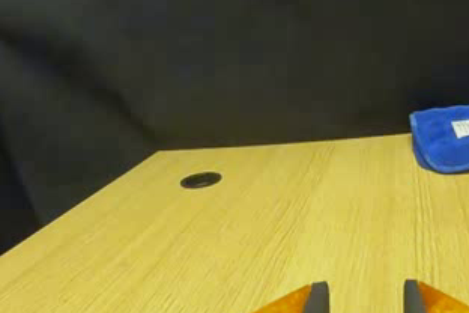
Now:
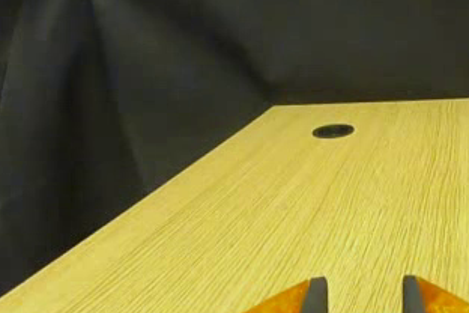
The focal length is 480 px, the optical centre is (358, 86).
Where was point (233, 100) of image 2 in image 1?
[112, 148]
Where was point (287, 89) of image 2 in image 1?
[166, 135]
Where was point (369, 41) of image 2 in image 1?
[237, 84]
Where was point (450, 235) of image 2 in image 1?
[265, 302]
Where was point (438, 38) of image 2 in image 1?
[306, 78]
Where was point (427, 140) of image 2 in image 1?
[285, 189]
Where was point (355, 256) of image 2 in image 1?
out of view
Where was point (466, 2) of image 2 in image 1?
[332, 40]
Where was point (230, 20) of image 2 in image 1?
[105, 66]
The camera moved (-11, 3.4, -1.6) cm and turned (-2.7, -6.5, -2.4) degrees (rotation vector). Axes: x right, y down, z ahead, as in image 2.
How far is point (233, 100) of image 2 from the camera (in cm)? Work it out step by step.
Same point in image 1: (112, 148)
Lens distortion: too large to triangulate
Depth ≈ 75.3 cm
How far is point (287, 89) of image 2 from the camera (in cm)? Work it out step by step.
Same point in image 1: (166, 135)
Lens distortion: too large to triangulate
Depth ≈ 75.1 cm
